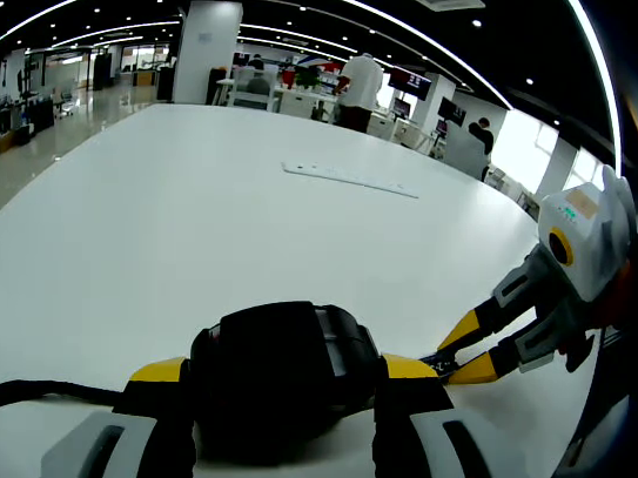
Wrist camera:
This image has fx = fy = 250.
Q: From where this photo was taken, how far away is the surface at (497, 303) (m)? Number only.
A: 0.171
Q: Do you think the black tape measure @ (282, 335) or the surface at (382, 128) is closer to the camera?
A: black tape measure @ (282, 335)
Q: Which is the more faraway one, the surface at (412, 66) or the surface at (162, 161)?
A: surface at (412, 66)
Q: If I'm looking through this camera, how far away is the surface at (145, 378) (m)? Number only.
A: 0.066
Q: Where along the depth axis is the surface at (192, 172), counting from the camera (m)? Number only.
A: 0.320
